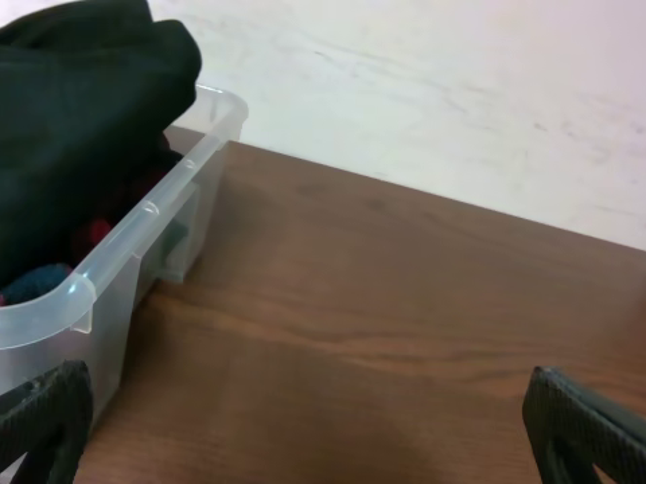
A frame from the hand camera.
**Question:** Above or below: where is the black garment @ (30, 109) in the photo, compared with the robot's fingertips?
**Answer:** Above.

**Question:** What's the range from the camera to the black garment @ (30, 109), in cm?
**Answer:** 19.7 cm.

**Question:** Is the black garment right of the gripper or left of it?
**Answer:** Left.

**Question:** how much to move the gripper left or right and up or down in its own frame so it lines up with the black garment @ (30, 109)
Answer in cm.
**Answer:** Left 12.8 cm, up 4.3 cm.

